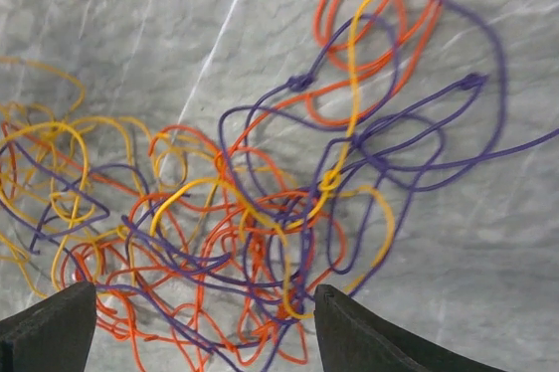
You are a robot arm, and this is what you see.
Query: How far in front of the tool tip does the knot at x=297, y=84 sit along the gripper's axis, ignoring sideways offset?
Result: For the fingertips to be even with the knot at x=297, y=84, the arm must advance 97 mm.
Query: Does the end effector need a leftward or rightward shift to align with the knot at x=297, y=84?
Result: Relative to the gripper, the knot at x=297, y=84 is on the right.
